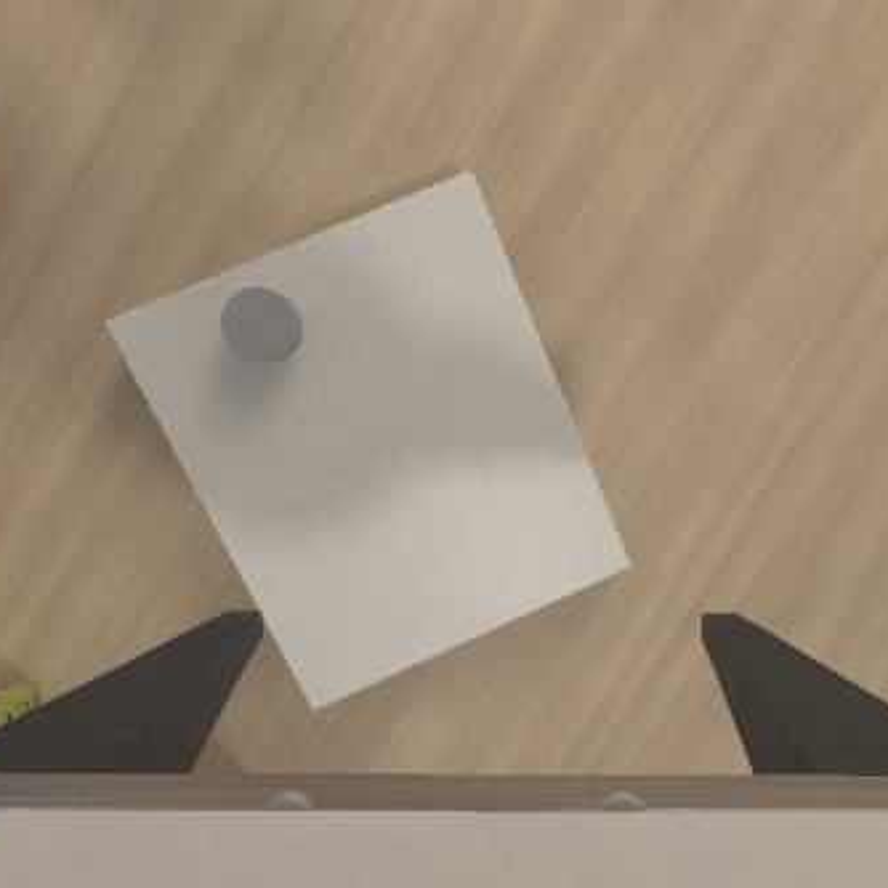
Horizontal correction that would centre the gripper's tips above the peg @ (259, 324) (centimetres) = 7
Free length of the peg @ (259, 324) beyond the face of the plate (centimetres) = 1
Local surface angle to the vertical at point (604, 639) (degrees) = 90
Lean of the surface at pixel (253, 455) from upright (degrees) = 90
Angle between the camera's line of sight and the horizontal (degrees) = 83
